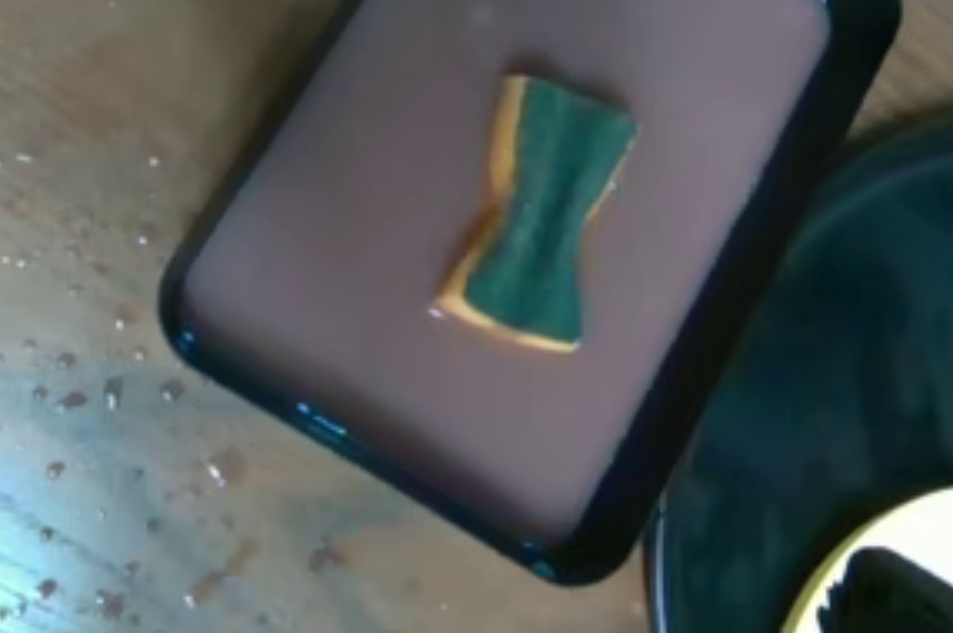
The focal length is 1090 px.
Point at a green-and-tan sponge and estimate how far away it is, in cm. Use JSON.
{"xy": [564, 134], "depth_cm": 39.8}
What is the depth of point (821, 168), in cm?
42.7
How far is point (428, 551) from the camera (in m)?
0.396
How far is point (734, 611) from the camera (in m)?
0.414
